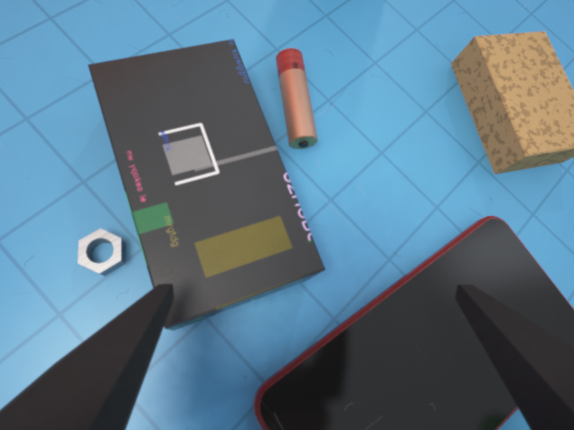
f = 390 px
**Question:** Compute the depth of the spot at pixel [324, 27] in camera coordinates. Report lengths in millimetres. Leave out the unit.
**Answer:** 222

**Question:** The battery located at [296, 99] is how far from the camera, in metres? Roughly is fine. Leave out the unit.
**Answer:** 0.19

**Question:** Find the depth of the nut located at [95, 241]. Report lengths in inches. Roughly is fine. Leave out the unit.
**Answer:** 6

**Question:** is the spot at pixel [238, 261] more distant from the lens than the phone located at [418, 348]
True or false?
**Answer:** false

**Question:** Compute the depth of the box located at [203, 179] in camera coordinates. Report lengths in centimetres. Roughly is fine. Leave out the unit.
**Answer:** 15

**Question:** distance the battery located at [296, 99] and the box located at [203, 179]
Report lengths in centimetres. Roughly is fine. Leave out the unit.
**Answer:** 7

